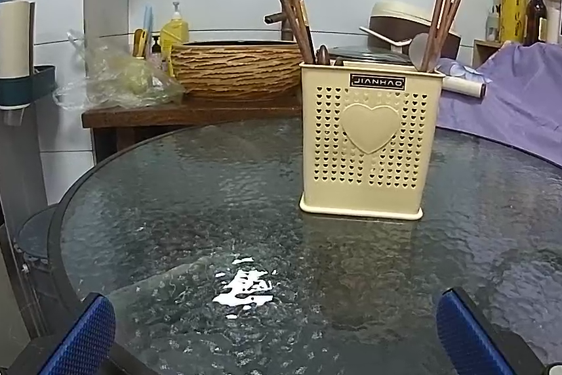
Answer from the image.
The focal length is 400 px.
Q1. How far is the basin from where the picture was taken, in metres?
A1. Around 0.940 m.

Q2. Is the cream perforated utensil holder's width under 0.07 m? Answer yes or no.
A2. No.

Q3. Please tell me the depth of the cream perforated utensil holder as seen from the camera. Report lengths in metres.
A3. About 0.390 m.

